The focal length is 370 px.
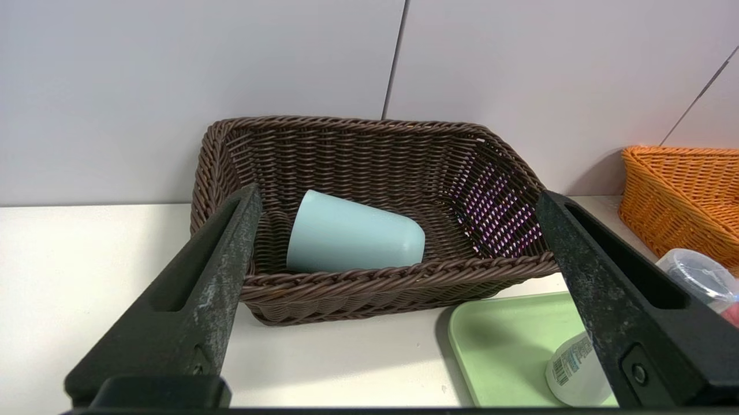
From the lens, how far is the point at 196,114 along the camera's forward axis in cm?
33.7

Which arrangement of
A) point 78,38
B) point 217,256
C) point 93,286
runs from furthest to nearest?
point 93,286
point 78,38
point 217,256

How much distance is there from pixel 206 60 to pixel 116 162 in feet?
0.45

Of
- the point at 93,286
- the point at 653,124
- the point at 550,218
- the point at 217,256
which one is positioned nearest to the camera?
the point at 217,256

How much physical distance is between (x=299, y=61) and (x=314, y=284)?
204 millimetres

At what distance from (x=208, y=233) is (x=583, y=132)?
48.7 centimetres

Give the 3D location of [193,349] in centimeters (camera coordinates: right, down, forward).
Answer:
(-3.4, 2.7, 7.1)

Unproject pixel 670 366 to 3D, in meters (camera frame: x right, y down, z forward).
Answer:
(0.055, 0.029, 0.068)

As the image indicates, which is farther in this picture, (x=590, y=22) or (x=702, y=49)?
(x=702, y=49)

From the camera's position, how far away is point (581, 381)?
27.3cm

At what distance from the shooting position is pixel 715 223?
0.38 metres

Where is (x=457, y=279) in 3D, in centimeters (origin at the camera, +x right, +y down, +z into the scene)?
(6.0, 4.7, 25.0)

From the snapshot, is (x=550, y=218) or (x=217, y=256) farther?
(x=550, y=218)

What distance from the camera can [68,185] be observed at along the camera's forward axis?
357 mm

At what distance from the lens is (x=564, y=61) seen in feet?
1.26

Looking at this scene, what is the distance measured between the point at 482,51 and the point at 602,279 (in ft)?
1.06

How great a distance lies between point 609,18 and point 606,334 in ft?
1.29

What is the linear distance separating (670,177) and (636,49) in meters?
0.23

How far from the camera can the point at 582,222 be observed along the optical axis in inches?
4.00

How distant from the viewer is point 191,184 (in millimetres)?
386

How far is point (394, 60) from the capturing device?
1.129ft

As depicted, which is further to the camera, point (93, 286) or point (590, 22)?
point (590, 22)

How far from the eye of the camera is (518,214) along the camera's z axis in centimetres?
35.6
